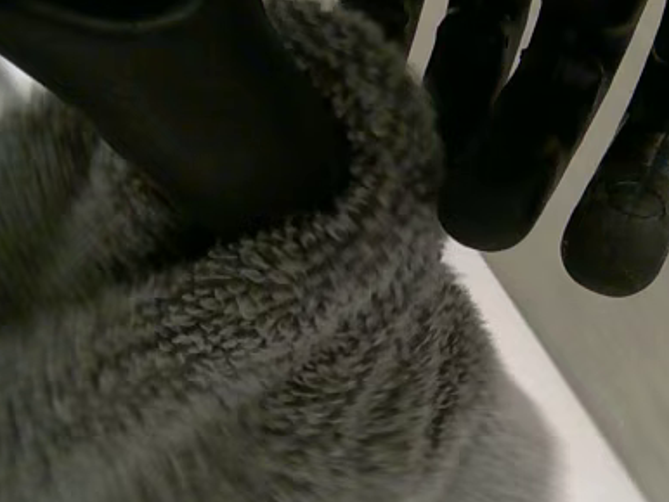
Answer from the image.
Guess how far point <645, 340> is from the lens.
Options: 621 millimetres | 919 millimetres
621 millimetres
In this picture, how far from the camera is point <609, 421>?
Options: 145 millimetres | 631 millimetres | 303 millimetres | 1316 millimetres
631 millimetres
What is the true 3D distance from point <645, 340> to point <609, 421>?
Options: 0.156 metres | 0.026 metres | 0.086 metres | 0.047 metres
0.086 metres
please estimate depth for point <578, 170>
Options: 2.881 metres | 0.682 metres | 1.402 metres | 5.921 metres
0.682 metres
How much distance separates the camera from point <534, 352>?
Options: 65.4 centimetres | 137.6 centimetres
65.4 centimetres
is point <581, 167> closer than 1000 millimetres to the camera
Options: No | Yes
Yes
